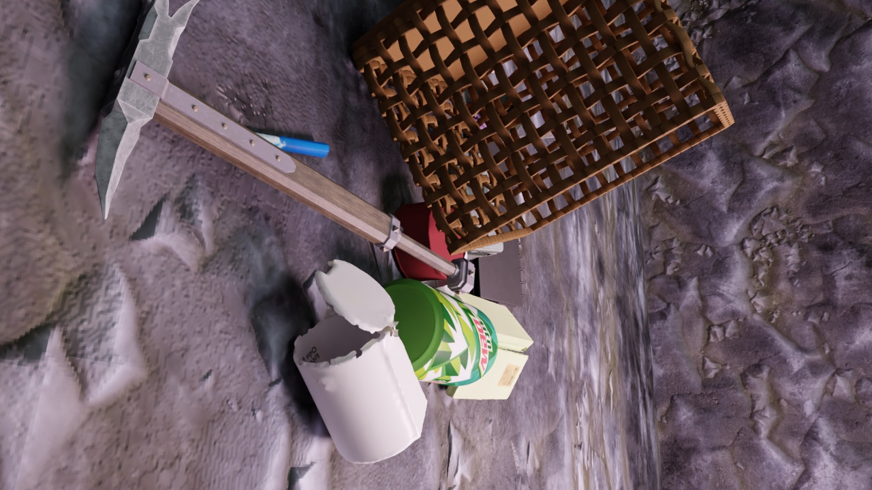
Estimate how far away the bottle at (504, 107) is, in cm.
91.4
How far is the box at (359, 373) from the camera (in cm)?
45.8
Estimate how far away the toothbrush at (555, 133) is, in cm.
87.9
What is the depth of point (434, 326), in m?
0.537
